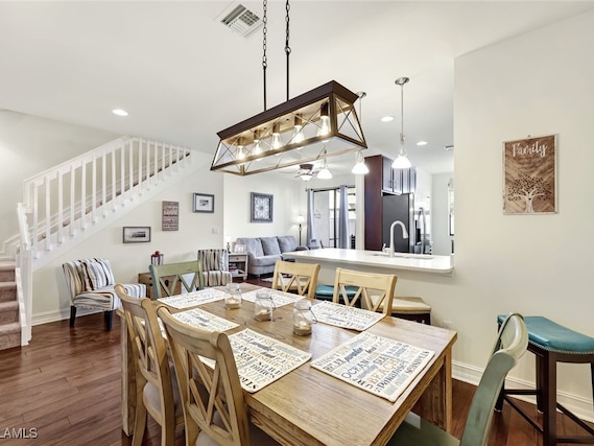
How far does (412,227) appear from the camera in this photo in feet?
16.0

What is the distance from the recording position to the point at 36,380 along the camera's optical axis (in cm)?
229

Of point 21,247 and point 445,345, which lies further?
point 21,247

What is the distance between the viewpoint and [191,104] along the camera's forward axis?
3329 millimetres

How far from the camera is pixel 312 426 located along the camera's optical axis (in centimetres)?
76

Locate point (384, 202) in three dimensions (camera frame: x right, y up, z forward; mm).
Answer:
(1489, 355, 4681)

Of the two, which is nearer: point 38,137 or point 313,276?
point 313,276

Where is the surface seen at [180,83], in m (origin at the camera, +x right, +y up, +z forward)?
(-1.18, 1.41, 2.81)

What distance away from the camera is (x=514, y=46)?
2.08 meters

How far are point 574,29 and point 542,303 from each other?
1.90 meters

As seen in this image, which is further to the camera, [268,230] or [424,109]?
[268,230]

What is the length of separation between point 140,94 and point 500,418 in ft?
14.1

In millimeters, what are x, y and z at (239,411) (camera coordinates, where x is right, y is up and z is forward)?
(-179, -587, 867)

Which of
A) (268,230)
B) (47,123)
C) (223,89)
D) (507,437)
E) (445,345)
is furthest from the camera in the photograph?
(268,230)

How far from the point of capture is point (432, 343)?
4.21ft

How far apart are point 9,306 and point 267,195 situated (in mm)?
5787

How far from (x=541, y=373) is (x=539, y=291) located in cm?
57

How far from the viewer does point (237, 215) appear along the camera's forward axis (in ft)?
24.3

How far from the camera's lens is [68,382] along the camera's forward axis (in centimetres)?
227

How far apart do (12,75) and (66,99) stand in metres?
0.54

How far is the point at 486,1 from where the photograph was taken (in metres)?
1.73

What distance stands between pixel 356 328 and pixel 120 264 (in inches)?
168

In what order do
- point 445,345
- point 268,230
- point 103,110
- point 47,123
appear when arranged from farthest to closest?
point 268,230
point 47,123
point 103,110
point 445,345
